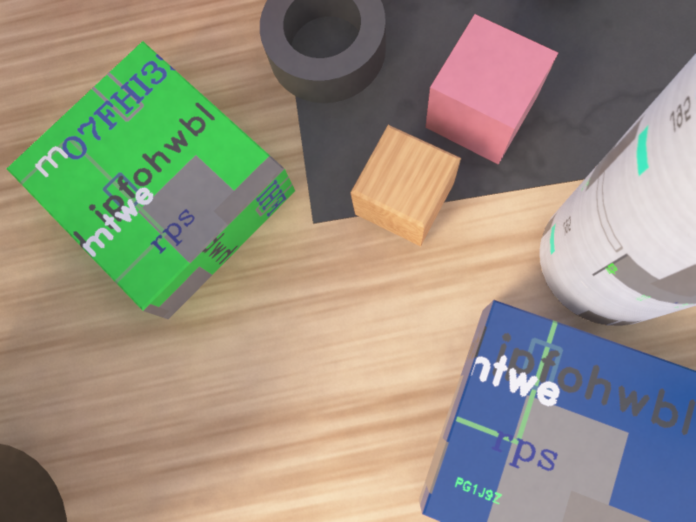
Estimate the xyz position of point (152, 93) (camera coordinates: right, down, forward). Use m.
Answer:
(-0.077, -0.066, 0.236)

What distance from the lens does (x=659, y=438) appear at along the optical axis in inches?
7.61

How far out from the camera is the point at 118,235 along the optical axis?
22.4cm

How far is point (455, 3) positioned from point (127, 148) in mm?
153

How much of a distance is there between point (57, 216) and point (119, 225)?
0.082 ft

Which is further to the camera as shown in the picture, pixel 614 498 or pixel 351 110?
pixel 351 110

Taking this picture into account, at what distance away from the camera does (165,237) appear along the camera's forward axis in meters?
0.22

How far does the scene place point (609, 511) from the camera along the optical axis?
190 millimetres

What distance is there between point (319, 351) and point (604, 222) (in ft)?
0.39

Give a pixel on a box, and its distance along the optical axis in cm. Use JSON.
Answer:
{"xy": [152, 181], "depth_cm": 22.8}

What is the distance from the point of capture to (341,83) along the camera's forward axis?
243 millimetres

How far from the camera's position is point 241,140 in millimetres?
229

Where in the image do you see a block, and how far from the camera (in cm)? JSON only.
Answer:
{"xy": [487, 88], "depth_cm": 21.7}

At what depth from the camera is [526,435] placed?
0.20 meters

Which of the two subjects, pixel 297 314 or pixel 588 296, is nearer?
pixel 588 296

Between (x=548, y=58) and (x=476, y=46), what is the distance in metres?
0.03

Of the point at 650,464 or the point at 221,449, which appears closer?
the point at 650,464

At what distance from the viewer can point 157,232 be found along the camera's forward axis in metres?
0.22

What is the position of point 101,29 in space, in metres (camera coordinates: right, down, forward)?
(-0.113, -0.106, 0.276)
